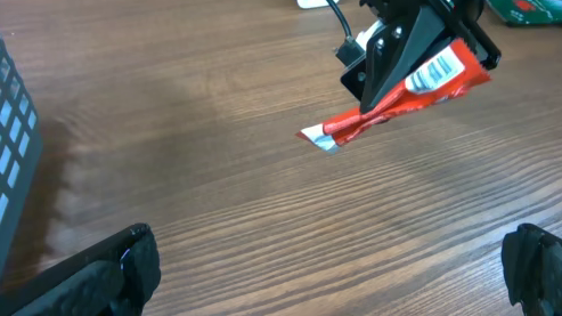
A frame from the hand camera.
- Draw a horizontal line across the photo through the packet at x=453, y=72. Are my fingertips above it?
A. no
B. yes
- A
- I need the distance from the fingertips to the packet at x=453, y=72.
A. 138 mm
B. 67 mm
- A
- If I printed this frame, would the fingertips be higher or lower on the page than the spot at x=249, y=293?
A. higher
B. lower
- A
